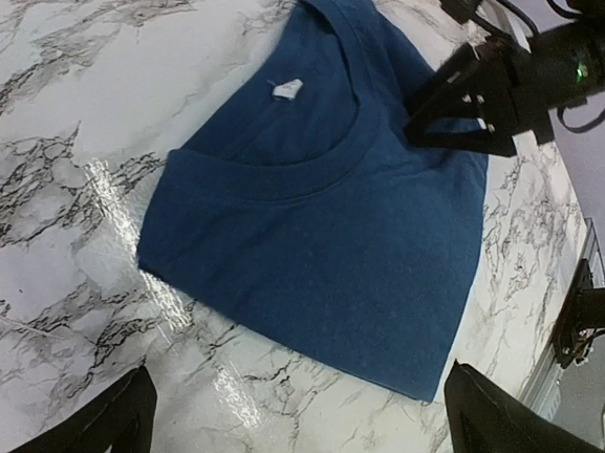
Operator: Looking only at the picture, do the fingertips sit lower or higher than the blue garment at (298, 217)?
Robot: lower
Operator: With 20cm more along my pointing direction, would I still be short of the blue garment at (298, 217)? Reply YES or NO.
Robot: NO
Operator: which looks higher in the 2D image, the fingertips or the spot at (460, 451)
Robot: the fingertips
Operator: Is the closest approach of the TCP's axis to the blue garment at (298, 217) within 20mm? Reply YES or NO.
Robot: YES
